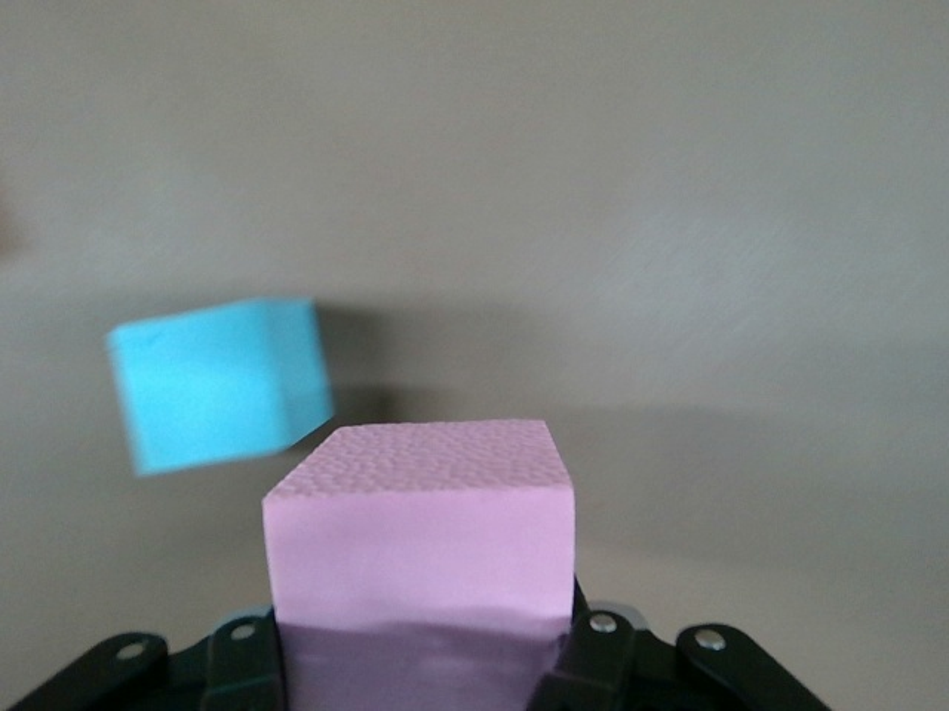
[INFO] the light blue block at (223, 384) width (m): 0.058
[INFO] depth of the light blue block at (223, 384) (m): 0.217
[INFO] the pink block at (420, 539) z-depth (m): 0.111
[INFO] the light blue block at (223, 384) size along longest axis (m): 0.085
